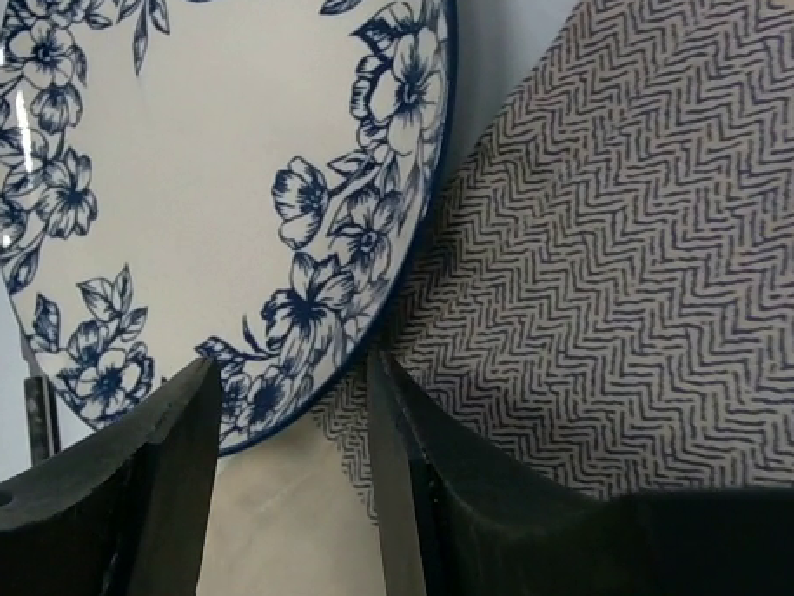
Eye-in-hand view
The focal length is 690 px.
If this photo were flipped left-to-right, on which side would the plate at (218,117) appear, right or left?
right

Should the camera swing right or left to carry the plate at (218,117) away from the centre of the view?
right

